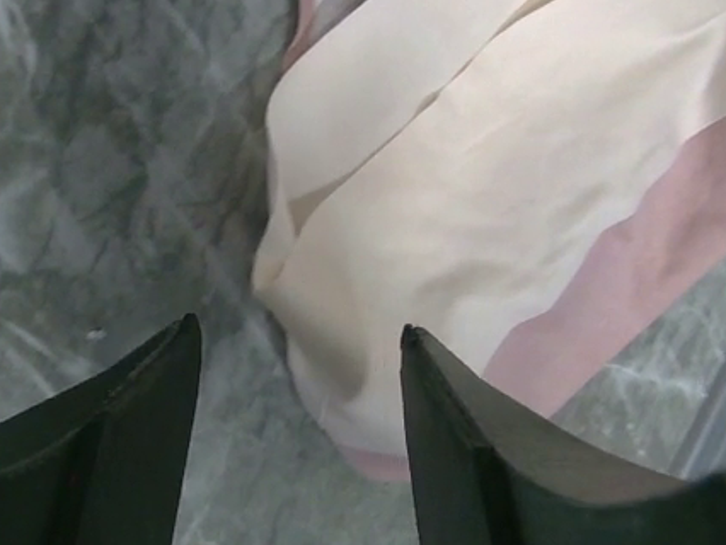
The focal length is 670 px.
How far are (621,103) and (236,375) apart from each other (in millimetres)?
144

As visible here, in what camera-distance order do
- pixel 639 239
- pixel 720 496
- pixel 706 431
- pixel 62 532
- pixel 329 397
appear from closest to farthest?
pixel 720 496 < pixel 62 532 < pixel 329 397 < pixel 639 239 < pixel 706 431

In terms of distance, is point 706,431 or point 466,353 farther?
point 706,431

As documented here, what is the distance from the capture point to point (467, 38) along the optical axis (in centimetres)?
19.1

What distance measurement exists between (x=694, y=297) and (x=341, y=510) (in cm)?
18.0

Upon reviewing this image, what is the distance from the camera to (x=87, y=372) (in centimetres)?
17.1

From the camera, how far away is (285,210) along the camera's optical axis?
0.180 metres

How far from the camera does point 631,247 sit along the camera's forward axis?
0.234m

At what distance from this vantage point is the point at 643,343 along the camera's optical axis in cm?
28.2

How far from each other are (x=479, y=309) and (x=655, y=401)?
144 millimetres

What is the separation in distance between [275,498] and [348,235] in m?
0.086

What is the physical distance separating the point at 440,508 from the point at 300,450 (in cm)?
12.0

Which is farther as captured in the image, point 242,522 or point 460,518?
point 242,522

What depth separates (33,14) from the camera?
15.0 cm

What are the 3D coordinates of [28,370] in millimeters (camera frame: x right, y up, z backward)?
(-84, -25, -163)

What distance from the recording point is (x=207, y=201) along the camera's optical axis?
178 mm

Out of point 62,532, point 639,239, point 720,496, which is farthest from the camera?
point 639,239

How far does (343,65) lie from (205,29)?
0.038m

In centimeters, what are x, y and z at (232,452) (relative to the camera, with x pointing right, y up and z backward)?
(-3.8, -5.3, -19.5)

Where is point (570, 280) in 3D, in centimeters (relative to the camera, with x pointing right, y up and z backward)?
(6.7, -0.2, -22.1)

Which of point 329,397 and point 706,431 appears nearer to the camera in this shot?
point 329,397

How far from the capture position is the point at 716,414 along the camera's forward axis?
319mm

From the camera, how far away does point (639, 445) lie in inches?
11.57
